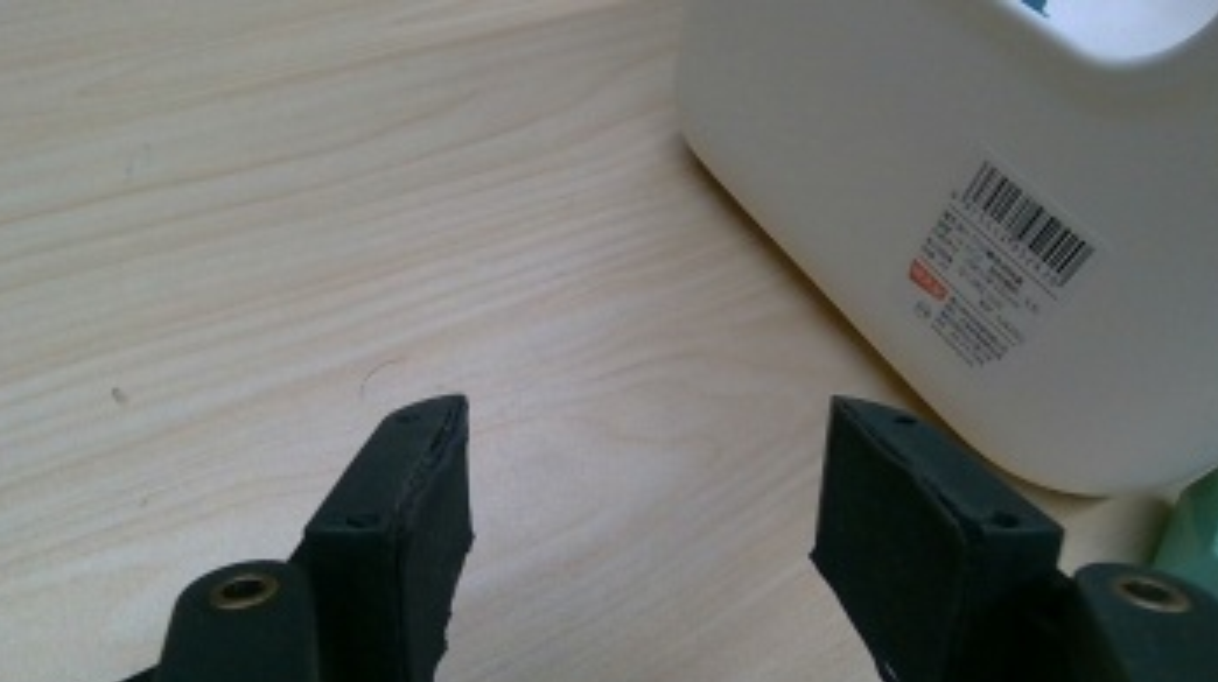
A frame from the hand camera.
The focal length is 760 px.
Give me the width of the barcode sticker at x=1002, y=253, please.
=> 26 mm
